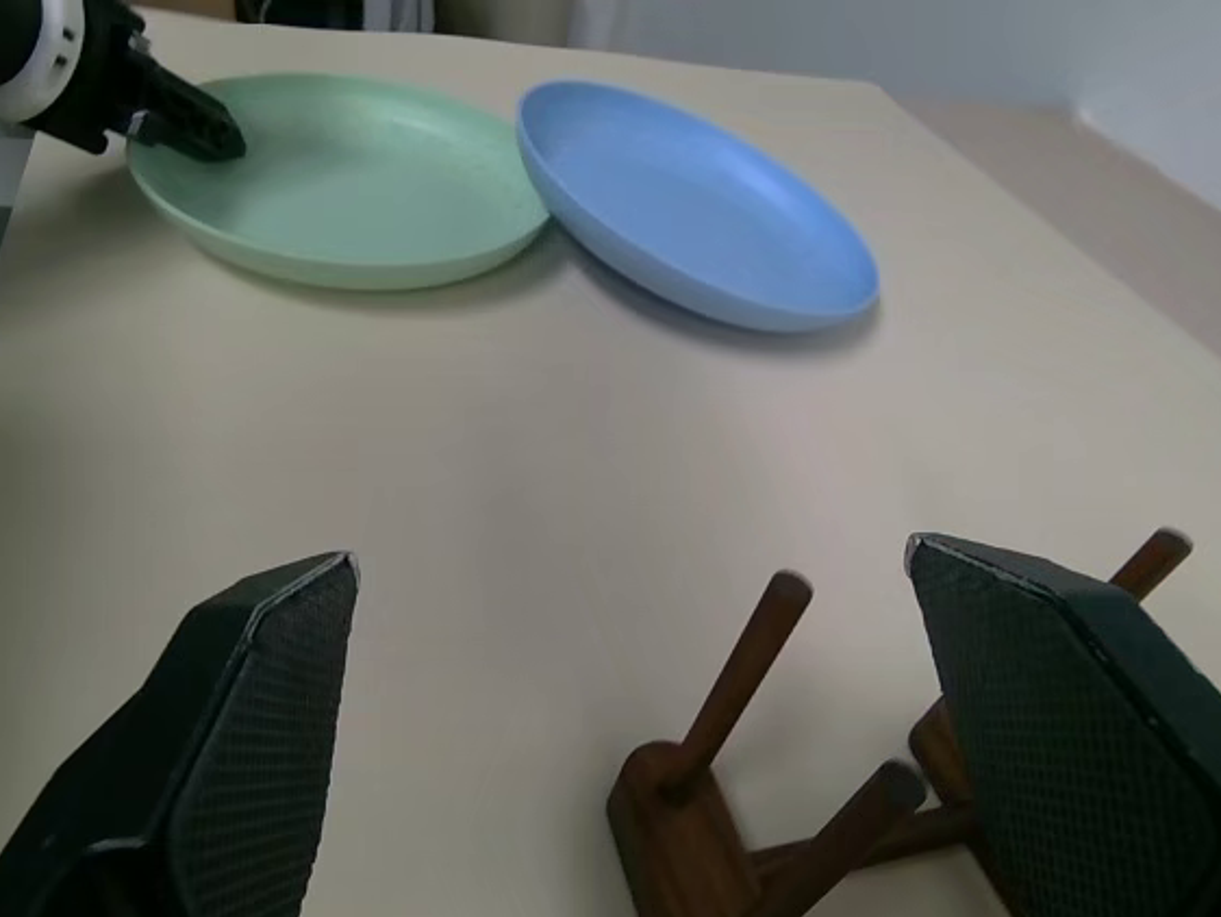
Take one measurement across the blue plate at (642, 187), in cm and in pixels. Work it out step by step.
Physical size ~ 19.7 cm
Edges: (517, 125), (871, 302)
Size in the image = sqrt((871 - 517)**2 + (302 - 125)**2) = 396 px
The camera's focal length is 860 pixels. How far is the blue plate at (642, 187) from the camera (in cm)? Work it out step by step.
Depth = focal length * physical size / size in the image = 860 * 19.7 / 396 = 42.8 cm
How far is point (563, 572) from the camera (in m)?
0.269
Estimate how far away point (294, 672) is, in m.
0.079
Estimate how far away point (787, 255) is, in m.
0.442
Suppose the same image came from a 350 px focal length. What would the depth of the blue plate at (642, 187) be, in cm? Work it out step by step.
Depth = focal length * physical size / size in the image = 350 * 19.7 / 396 = 17.4 cm
